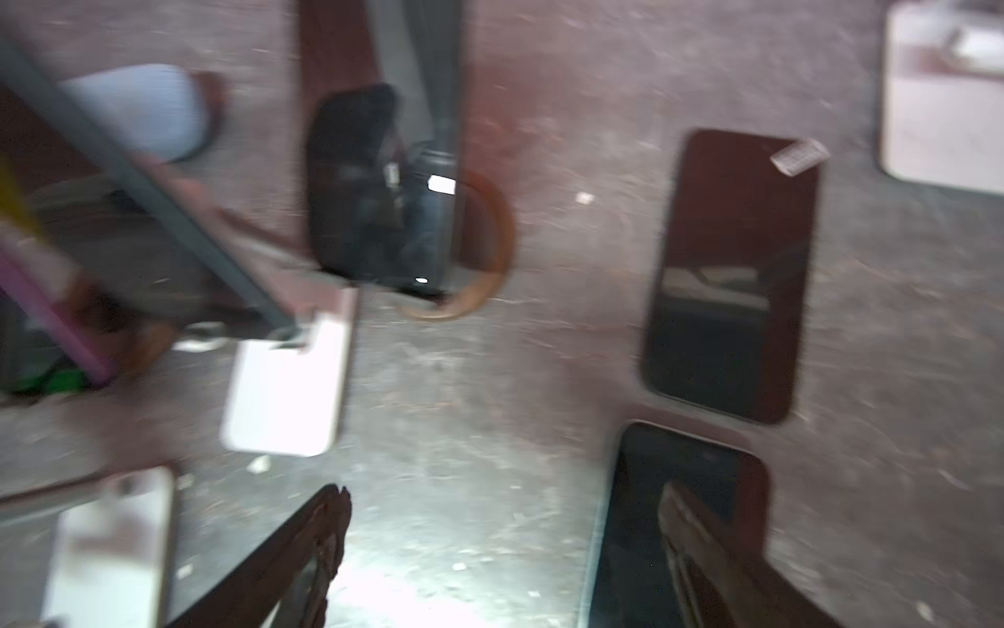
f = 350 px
The dark phone @ column 723, row 330 — how long is it (millimetres)? 148 millimeters
